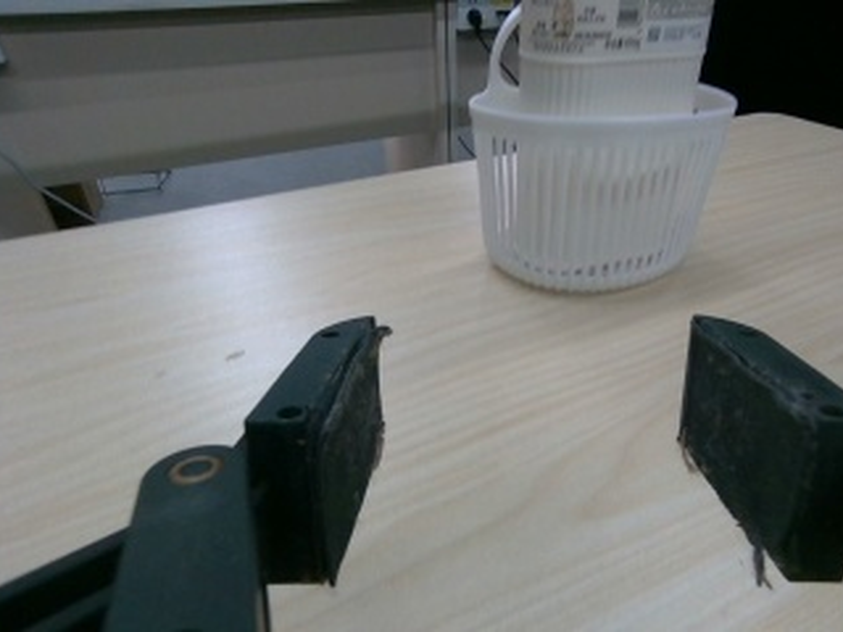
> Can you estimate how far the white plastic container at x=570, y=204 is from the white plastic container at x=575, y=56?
Measured in 3D, the distance from the white plastic container at x=575, y=56 to the white plastic container at x=570, y=204 is 0.068 meters.
